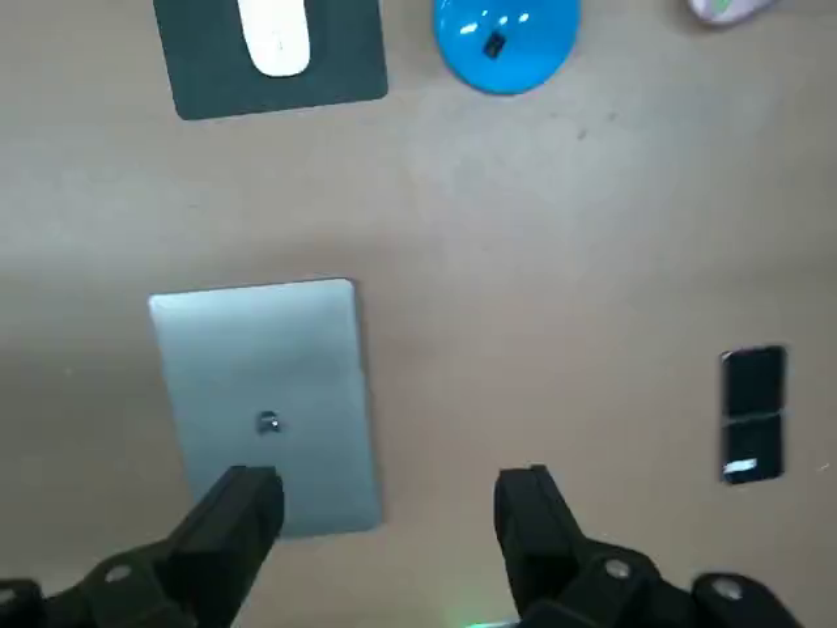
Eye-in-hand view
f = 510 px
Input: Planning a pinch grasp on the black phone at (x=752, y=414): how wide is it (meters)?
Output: approx. 0.072 m
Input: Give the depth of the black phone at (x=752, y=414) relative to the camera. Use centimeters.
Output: approx. 59.0 cm
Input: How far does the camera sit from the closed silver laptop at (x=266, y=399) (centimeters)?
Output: approx. 55.0 cm
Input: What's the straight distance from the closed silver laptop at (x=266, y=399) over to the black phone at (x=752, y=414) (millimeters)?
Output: approx. 560 mm
